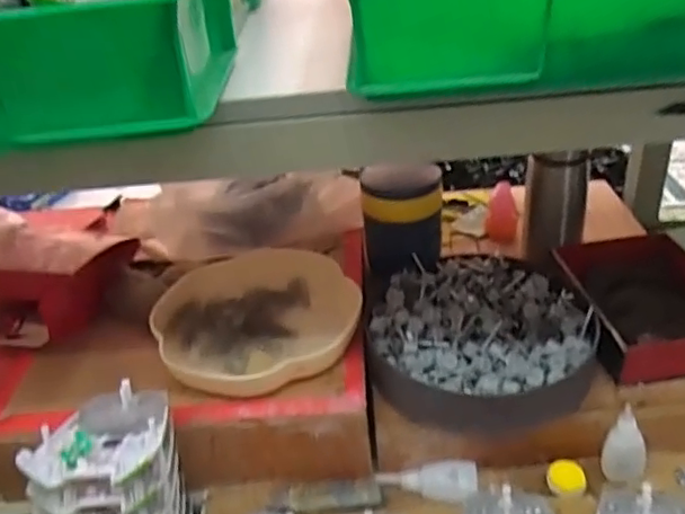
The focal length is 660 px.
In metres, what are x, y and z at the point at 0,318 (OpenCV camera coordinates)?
(-0.358, 0.064, 0.691)

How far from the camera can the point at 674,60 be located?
394 mm

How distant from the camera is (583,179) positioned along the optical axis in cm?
69.8

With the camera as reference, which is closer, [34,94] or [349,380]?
[34,94]

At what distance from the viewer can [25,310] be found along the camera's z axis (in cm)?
67.3

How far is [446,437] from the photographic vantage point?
1.937 feet

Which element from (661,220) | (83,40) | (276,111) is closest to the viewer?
(83,40)

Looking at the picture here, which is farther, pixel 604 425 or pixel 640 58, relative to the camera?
pixel 604 425

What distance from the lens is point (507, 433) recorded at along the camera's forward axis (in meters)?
0.581

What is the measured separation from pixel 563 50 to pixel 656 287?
1.270 feet

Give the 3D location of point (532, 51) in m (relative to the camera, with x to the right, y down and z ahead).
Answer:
(0.113, -0.122, 0.391)

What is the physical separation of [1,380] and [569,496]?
0.539 meters

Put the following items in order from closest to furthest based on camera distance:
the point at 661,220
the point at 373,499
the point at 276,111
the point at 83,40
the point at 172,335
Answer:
the point at 83,40 → the point at 276,111 → the point at 373,499 → the point at 172,335 → the point at 661,220

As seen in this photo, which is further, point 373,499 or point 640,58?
point 373,499

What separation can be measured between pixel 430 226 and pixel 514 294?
0.469 ft

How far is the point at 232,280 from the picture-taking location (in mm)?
711

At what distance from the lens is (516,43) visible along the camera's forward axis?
39.1 centimetres

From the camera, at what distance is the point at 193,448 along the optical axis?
1.926 ft

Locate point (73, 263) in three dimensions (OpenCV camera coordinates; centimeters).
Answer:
(-28.1, 0.6, 69.1)

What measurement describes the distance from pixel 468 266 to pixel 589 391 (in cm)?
17.2

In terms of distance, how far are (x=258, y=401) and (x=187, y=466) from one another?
94mm

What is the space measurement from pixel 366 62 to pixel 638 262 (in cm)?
45.2

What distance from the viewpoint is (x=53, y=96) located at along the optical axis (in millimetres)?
383
